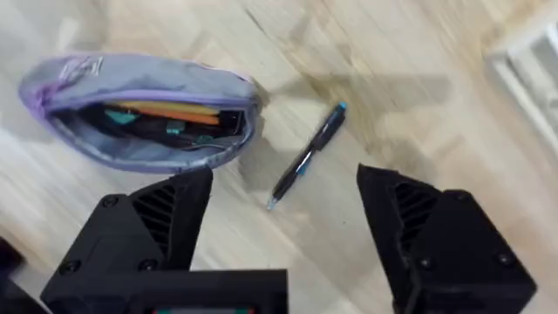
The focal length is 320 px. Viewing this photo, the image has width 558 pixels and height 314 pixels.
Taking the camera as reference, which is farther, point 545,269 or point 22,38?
point 545,269

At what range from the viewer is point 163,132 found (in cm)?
32.6

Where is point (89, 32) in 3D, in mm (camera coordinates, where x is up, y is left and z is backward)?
(128, 207, -341)

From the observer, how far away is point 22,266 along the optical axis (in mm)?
411

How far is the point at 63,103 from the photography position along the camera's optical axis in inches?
10.45

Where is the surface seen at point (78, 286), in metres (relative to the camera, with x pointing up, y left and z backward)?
(-0.042, 0.064, -0.099)

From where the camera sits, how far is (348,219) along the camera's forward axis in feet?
1.231

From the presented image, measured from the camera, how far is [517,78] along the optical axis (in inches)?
12.54

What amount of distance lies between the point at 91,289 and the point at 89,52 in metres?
0.326

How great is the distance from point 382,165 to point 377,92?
0.268 feet

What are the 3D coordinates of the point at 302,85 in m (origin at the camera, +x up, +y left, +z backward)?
(0.072, -0.020, -0.344)

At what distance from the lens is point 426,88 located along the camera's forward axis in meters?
0.339

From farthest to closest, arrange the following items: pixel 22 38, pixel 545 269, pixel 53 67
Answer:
pixel 545 269, pixel 22 38, pixel 53 67

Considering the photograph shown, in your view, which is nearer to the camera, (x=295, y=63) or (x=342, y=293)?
(x=295, y=63)

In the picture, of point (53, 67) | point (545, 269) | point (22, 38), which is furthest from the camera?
point (545, 269)

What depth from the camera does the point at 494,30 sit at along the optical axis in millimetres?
324

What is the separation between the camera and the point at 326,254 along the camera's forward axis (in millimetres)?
386

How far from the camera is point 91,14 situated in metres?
0.337

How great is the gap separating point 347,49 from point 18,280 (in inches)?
19.78

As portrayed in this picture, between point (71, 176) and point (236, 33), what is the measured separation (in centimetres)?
25.9

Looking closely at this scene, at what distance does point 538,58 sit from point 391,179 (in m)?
0.263

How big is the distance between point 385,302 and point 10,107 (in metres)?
0.500

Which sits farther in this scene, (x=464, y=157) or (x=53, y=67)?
(x=464, y=157)
